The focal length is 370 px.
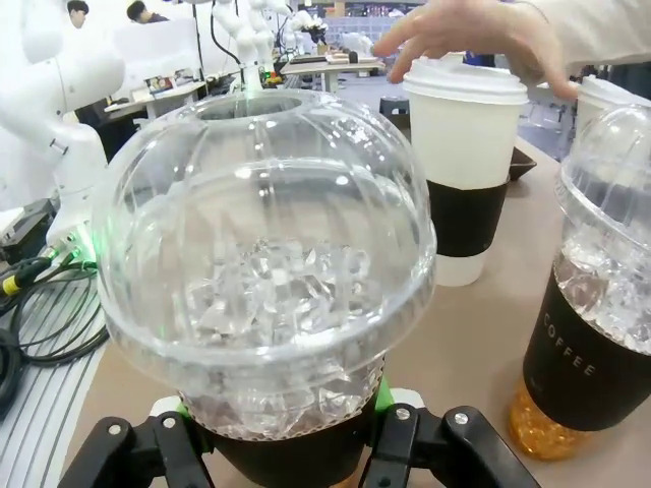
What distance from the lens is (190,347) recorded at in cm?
7.6

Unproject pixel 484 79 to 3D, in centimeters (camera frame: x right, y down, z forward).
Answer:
(9.6, -10.5, 19.2)

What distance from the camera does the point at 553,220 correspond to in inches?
14.45

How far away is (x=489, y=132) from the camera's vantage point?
8.11 inches

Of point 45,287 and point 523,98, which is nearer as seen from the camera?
point 523,98

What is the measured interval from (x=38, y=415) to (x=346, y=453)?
46.5cm

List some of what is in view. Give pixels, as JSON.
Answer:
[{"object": "dome-lidded iced coffee cup", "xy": [265, 255]}]

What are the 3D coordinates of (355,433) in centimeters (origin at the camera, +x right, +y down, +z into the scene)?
(0.9, 5.5, 10.3)

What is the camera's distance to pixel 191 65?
2.070 meters

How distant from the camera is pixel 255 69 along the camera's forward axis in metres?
2.106

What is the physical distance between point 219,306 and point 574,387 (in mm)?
137

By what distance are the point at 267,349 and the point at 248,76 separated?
234.0 centimetres

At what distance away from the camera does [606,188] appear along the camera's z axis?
0.086 metres

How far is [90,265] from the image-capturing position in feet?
1.834

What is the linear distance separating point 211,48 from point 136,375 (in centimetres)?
251.3

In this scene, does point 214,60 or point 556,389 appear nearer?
point 556,389

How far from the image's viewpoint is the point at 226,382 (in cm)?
7.6

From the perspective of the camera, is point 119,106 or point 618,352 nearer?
point 618,352
